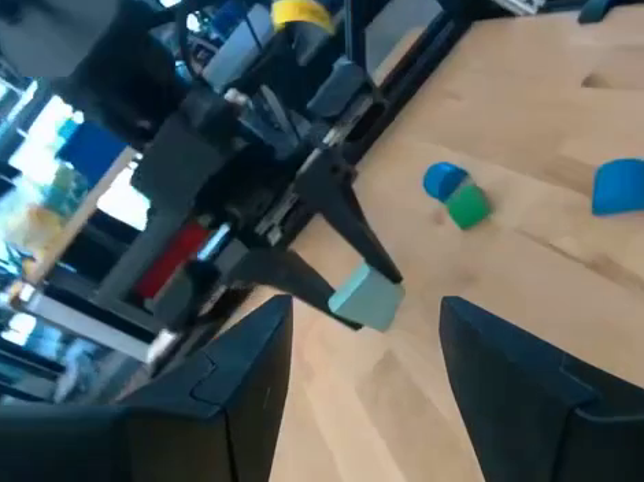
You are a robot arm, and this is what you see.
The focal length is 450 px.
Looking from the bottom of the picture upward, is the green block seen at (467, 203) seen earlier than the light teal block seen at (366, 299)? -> no
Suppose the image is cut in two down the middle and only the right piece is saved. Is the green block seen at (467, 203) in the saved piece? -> yes
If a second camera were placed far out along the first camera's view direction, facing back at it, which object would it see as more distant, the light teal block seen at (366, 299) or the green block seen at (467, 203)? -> the light teal block
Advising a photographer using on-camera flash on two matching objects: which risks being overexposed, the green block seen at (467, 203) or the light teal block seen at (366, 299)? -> the light teal block
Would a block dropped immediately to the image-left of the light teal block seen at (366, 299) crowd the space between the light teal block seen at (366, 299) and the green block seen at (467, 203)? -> no
